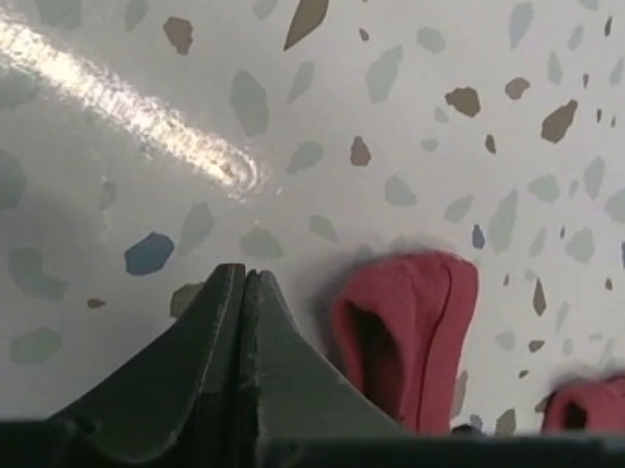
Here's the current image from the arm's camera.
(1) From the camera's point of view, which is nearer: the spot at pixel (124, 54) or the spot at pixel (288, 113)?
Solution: The spot at pixel (124, 54).
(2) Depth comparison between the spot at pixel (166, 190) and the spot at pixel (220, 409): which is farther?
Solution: The spot at pixel (166, 190).
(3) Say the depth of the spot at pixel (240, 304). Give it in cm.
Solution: Around 11.8 centimetres.
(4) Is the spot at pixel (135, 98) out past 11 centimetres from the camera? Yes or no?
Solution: Yes.
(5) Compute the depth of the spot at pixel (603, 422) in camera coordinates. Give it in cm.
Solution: Around 34.5 centimetres.
